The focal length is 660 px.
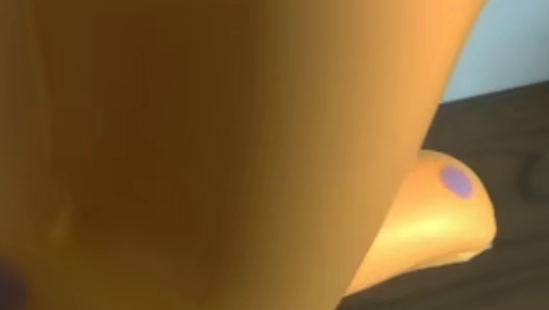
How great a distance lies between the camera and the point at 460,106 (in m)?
0.601

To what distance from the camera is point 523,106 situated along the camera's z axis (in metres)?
0.622

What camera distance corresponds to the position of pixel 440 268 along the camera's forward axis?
18.94 inches

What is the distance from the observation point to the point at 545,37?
0.582 m

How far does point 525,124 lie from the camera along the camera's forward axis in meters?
0.605

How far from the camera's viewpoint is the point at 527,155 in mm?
580

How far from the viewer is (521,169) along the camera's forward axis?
0.567m

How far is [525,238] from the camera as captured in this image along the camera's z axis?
519mm
